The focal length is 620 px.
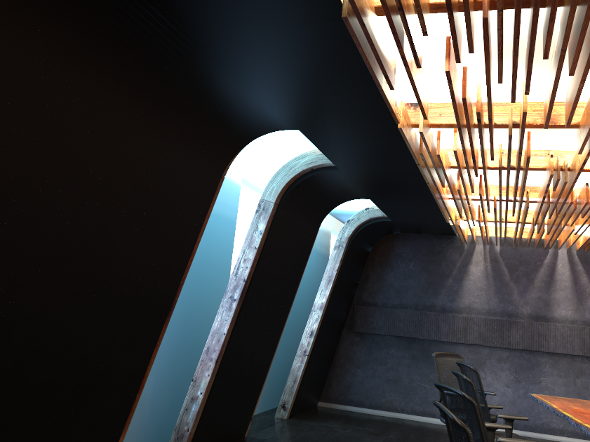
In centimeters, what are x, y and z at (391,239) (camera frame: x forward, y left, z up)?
(1109, -173, -32)

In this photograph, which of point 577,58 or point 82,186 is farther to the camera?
point 82,186

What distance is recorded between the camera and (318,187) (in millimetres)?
7028

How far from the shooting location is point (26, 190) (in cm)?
332

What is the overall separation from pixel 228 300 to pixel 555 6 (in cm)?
475

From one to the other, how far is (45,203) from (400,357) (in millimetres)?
8268

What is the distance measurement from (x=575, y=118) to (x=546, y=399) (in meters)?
4.44

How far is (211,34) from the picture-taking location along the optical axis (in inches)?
133

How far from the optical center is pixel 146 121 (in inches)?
158

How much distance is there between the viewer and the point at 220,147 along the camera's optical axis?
496 cm

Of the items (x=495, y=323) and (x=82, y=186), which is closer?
(x=82, y=186)

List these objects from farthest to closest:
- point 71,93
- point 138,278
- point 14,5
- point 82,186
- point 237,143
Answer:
point 237,143
point 138,278
point 82,186
point 71,93
point 14,5

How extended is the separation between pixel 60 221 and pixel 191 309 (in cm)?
396

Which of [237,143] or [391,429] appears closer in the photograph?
[237,143]

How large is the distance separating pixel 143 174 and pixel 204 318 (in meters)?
3.89

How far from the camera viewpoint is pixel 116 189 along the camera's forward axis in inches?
158

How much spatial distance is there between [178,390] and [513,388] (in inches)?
221

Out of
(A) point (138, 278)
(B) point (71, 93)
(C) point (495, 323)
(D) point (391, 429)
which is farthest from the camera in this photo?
(C) point (495, 323)

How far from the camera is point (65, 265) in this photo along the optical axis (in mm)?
3821

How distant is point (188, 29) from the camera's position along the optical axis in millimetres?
3339

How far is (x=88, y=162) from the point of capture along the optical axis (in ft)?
12.1

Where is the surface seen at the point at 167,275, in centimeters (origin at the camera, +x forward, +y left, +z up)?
(495, 100, -42)

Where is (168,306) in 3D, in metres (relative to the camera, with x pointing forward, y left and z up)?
(5.13, 1.03, -0.69)
